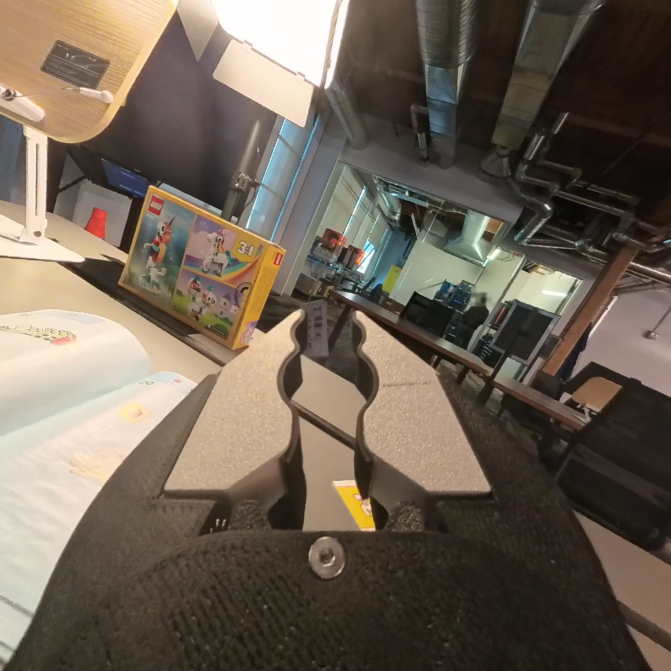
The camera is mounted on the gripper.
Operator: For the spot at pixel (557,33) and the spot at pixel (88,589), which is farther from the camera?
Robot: the spot at pixel (557,33)
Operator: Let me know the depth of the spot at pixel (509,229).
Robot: approx. 4.71 meters
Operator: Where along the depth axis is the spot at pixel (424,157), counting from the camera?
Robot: approx. 4.43 meters
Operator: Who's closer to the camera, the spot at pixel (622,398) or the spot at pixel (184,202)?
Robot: the spot at pixel (184,202)
